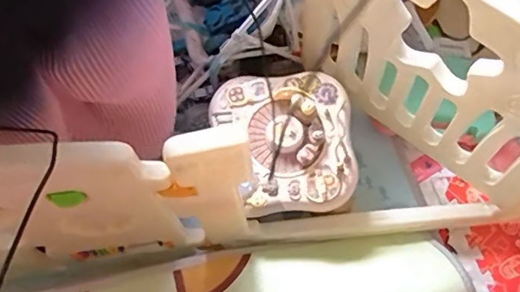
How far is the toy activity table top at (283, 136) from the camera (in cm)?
103.0
